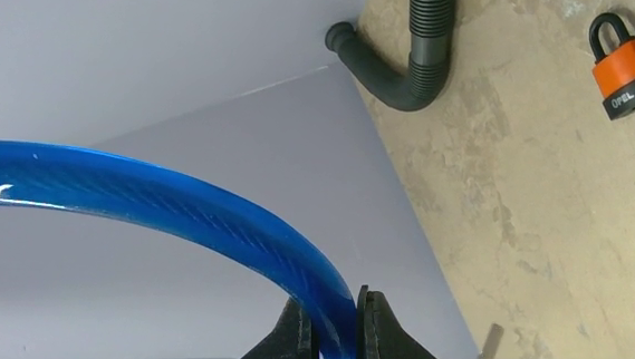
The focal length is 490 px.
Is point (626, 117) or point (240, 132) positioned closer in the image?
point (626, 117)

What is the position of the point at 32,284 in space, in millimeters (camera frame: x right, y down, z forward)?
(-477, 178, 832)

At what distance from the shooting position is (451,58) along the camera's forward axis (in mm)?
565

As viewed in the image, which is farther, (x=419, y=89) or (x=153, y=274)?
(x=153, y=274)

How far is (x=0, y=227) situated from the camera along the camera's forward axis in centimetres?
85.0

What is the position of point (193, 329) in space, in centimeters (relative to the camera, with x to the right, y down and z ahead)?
(-21.1, 25.7, 83.2)

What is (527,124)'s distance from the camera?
1.557 feet

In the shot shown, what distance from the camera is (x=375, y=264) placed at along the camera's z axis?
2.885 ft

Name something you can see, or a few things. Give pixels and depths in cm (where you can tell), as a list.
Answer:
- orange padlock (626, 74): 31.9 cm
- blue cable lock (88, 182)

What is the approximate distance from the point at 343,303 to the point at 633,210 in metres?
0.371

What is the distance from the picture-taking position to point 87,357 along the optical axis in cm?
81.1

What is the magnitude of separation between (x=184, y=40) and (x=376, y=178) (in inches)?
16.47

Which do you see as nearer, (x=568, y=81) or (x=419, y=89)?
(x=568, y=81)

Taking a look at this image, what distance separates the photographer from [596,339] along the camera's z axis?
1.615 ft

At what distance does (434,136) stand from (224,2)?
33.5 centimetres

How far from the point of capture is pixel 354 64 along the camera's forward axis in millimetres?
771

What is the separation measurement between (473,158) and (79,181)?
22.23 inches

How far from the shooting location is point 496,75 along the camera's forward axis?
49.5cm
